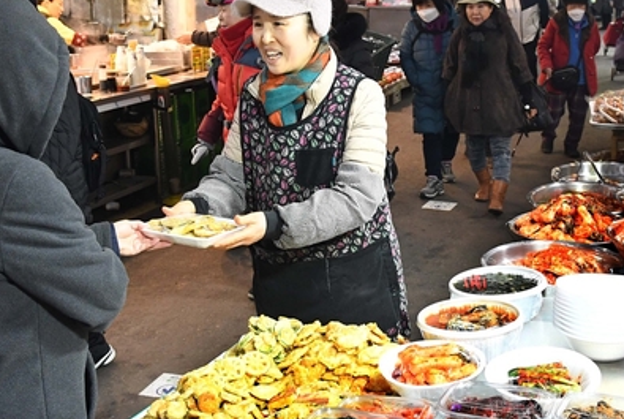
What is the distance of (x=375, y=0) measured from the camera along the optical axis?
1687 cm

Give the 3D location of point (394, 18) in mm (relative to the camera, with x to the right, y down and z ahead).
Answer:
(1584, -3684, 16371)

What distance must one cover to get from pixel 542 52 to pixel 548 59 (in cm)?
14

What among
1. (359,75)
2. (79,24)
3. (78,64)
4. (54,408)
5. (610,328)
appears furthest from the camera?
(79,24)

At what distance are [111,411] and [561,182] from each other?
2.83 metres

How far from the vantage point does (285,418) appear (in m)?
2.29

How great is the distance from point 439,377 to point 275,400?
45 cm

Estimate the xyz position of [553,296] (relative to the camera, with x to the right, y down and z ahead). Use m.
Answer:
(0.78, 0.28, 2.74)

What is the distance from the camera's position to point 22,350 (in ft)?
6.63

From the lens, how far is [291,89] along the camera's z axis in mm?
2906

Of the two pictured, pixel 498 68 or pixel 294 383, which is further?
pixel 498 68

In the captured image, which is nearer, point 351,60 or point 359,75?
point 359,75

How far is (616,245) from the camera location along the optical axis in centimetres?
349

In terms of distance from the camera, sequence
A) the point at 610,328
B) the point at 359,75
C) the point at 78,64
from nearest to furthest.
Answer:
1. the point at 610,328
2. the point at 359,75
3. the point at 78,64

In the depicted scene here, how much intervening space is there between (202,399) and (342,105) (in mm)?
1134

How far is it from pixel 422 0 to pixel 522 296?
5864mm

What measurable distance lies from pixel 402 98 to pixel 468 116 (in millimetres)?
7918

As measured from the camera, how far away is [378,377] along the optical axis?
2.45 meters

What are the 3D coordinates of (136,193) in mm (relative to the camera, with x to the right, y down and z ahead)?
(-1770, -163, 8785)

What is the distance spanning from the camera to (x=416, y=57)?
27.3 ft

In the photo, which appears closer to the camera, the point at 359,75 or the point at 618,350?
the point at 618,350

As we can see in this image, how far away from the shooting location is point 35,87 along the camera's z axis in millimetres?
1995

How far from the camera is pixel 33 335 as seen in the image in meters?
2.03
